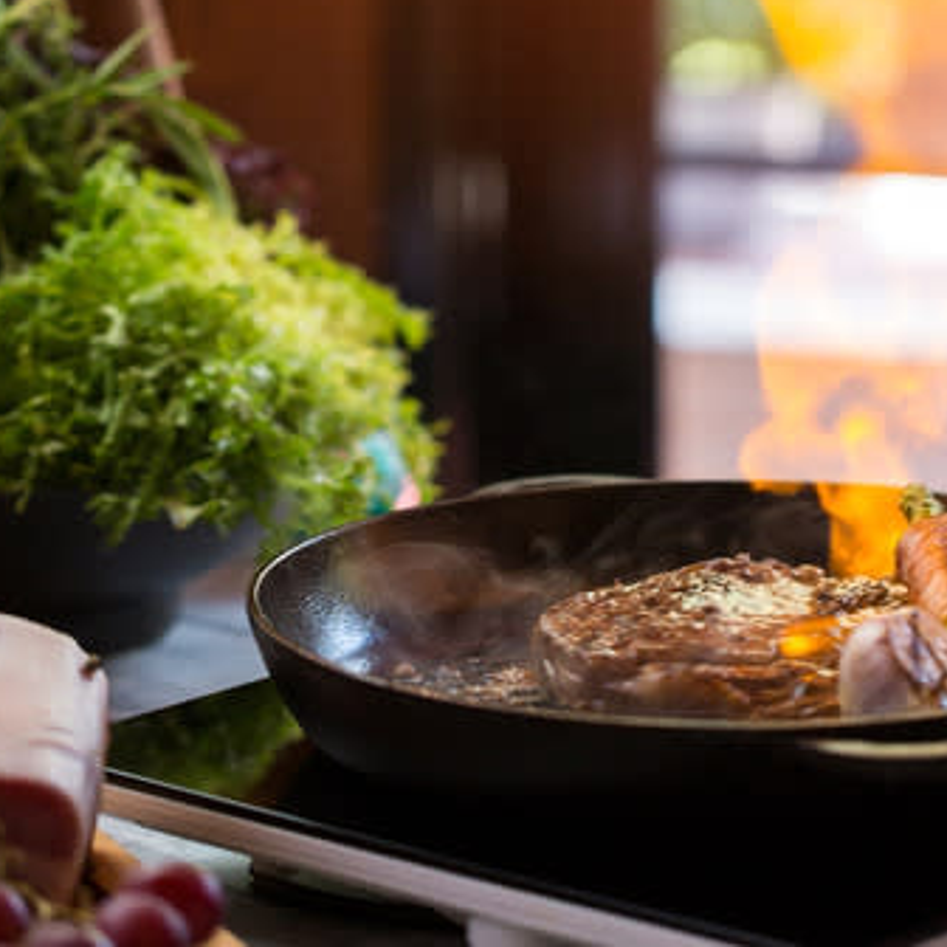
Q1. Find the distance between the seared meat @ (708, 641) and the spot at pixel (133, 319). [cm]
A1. 35.4 centimetres

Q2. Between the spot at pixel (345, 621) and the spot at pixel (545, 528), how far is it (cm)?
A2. 8.8 centimetres

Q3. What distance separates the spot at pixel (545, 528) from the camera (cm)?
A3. 121.1 centimetres

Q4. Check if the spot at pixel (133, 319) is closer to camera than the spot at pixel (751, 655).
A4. no

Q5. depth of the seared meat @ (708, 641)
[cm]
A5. 105.9 centimetres

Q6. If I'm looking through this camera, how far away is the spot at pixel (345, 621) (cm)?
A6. 115.5 centimetres

